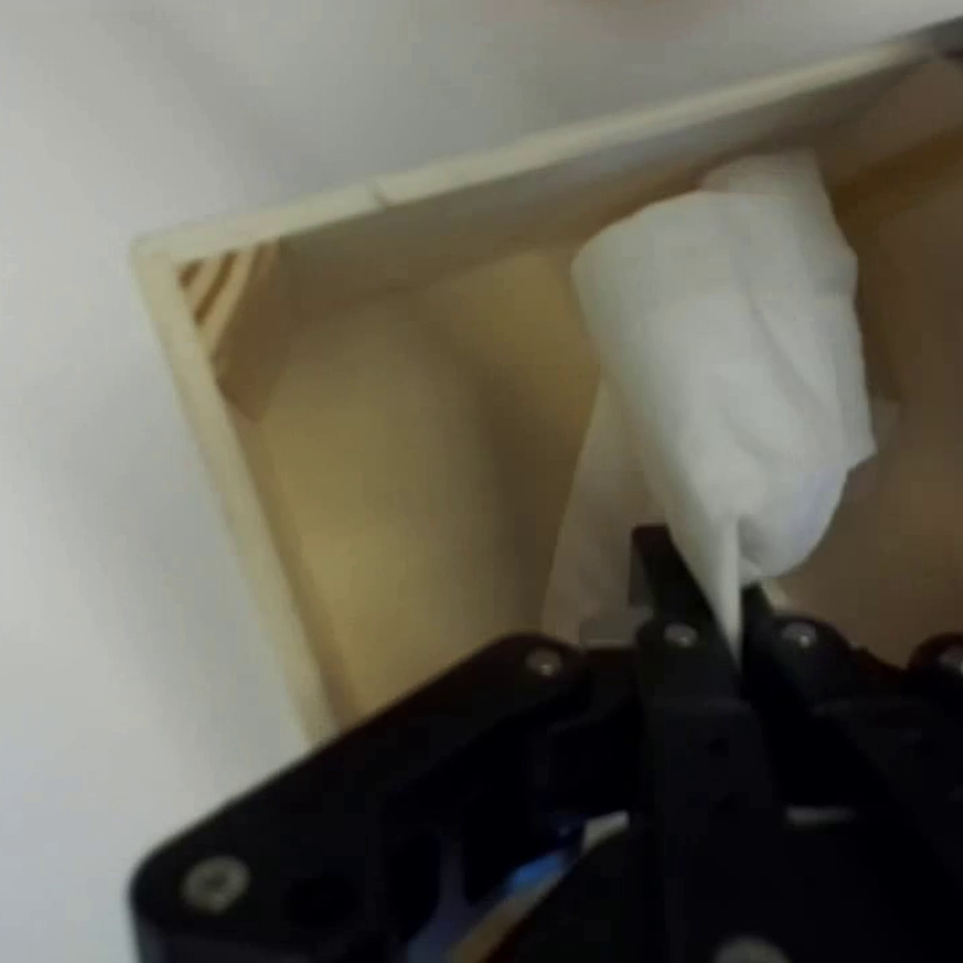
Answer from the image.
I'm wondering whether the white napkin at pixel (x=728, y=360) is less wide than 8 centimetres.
Yep.
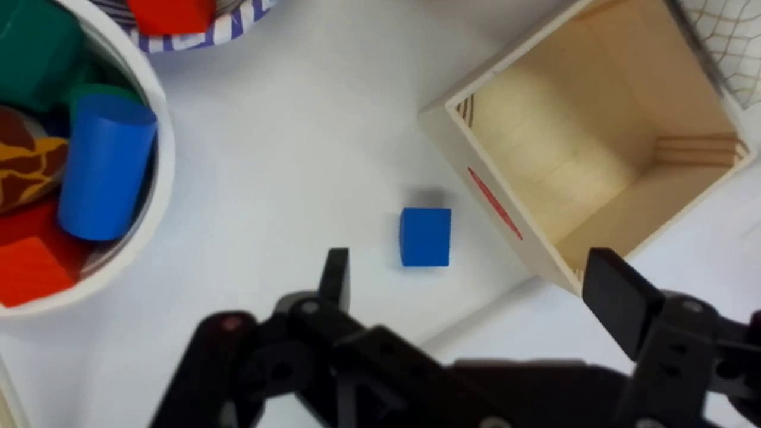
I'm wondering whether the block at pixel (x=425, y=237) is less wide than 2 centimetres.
Nope.
